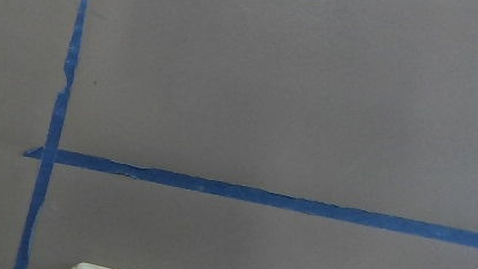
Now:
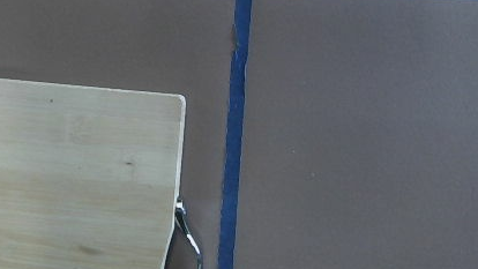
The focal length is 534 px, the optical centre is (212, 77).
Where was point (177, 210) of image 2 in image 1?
out of view
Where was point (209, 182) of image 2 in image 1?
out of view
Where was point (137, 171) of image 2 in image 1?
out of view
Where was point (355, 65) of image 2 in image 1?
out of view
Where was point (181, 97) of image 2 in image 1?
out of view
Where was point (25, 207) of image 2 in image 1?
out of view
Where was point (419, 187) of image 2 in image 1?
out of view
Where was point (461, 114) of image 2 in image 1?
out of view
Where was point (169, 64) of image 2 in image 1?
out of view
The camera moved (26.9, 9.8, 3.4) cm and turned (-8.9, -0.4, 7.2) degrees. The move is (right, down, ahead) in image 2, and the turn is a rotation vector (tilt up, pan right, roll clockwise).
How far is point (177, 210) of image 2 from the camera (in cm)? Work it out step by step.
Match in image 1: out of view, so can't triangulate
Depth by eye ≈ 32.8 cm
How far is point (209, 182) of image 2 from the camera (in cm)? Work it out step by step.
Match in image 1: out of view, so can't triangulate
Depth by eye ≈ 33.3 cm
